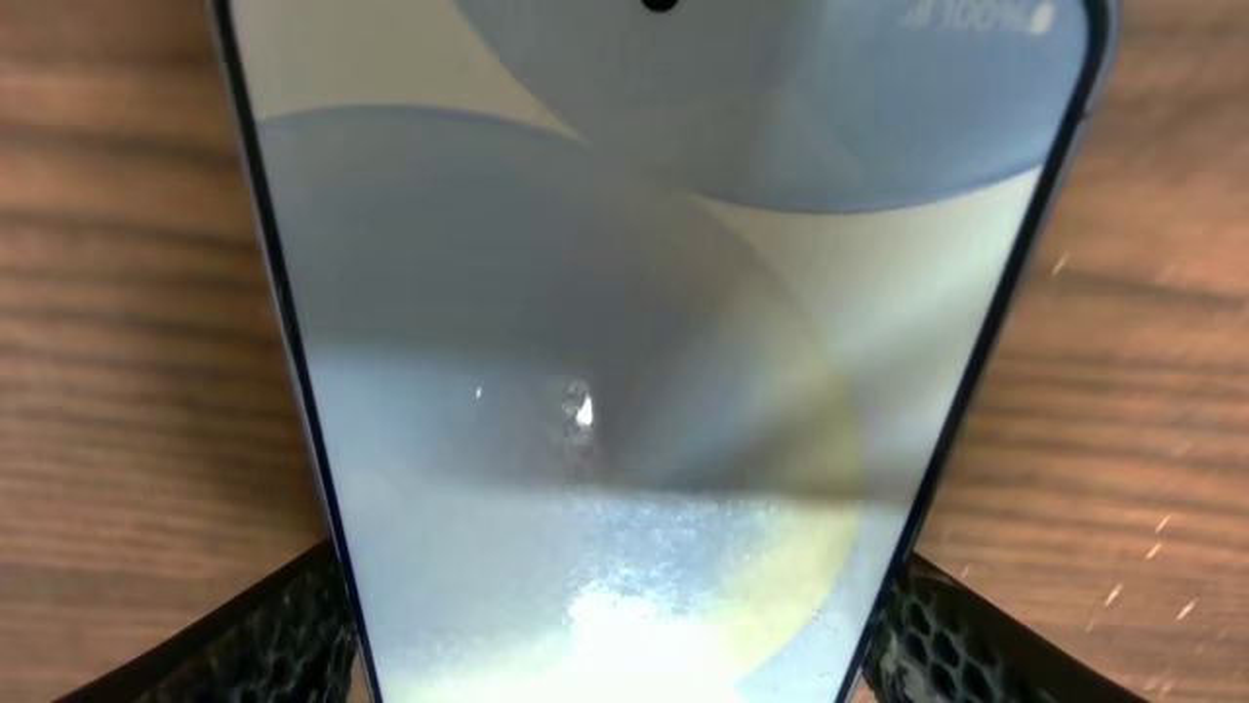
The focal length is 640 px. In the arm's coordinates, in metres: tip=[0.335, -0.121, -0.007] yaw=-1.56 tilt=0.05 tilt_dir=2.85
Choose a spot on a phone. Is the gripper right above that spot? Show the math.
Phone: pixel (652, 221)
Where the gripper would land: (619, 577)
Offset right in the picture ≈ 0.003 m
Offset up in the picture ≈ 0.058 m
Picture right, in the arm's axes = (cos(yaw), sin(yaw)) = (cos(-1.56), sin(-1.56)) = (0.011, -1.000)
Picture up, in the arm's axes = (-sin(yaw), cos(yaw)) = (1.000, 0.011)
Move = offset right × picture right + offset up × picture up = 0.003 × (0.011, -1.000) + 0.058 × (1.000, 0.011) = (0.058, -0.002) m
Goal = tip + move = (0.335, -0.121) + (0.058, -0.002) = (0.393, -0.123) m
Length of the move = √(0.058² + (-0.002)²) = 0.058 m
Lined up (within 0.02 m)? 0.058 ≥ 0.02, so no
